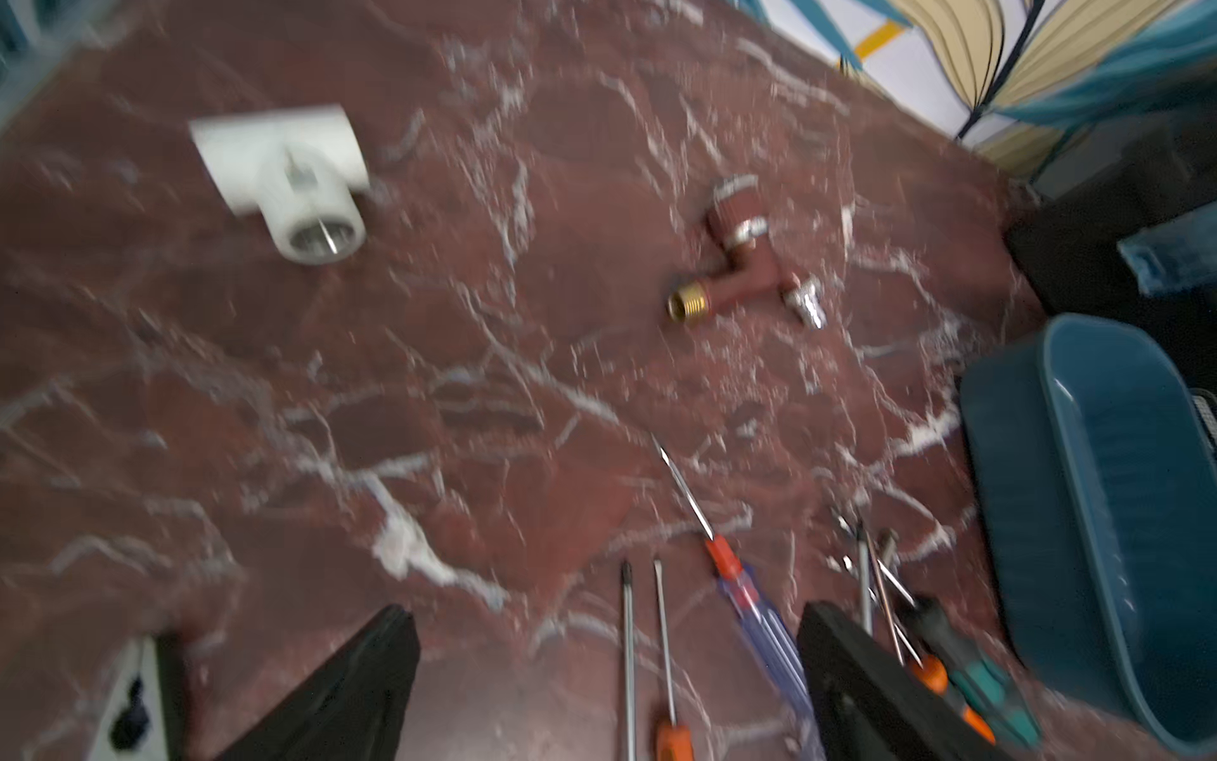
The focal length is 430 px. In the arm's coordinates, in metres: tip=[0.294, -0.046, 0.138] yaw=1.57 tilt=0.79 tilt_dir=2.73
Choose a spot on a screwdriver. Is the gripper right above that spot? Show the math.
Screwdriver: pixel (762, 624)
Spot straight below the gripper: (508, 547)
Error right in the picture ≈ 0.137 m
Error up in the picture ≈ -0.042 m
Picture right, in the arm's axes = (cos(yaw), sin(yaw)) = (cos(1.57), sin(1.57)) = (0.001, 1.000)
Picture up, in the arm's axes = (-sin(yaw), cos(yaw)) = (-1.000, 0.001)
Move = error right × picture right + error up × picture up = 0.137 × (0.001, 1.000) + (-0.042) × (-1.000, 0.001) = (0.042, 0.137) m
Target = tip + move = (0.294, -0.046) + (0.042, 0.137) = (0.336, 0.091) m
Distance to move = √(0.042² + 0.137²) = 0.143 m
Lined up (within 0.02 m)? 0.143 ≥ 0.02, so no
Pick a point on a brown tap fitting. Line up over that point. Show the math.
Brown tap fitting: pixel (737, 220)
Spot straight below the gripper: (508, 547)
Error right in the picture ≈ 0.132 m
Error up in the picture ≈ 0.186 m
Picture right, in the arm's axes = (cos(yaw), sin(yaw)) = (cos(1.57), sin(1.57)) = (0.001, 1.000)
Picture up, in the arm's axes = (-sin(yaw), cos(yaw)) = (-1.000, 0.001)
Move = error right × picture right + error up × picture up = 0.132 × (0.001, 1.000) + 0.186 × (-1.000, 0.001) = (-0.186, 0.132) m
Target = tip + move = (0.294, -0.046) + (-0.186, 0.132) = (0.108, 0.086) m
Distance to move = √((-0.186)² + 0.132²) = 0.228 m
Lined up before the move (within 0.02 m)? 0.228 ≥ 0.02, so no
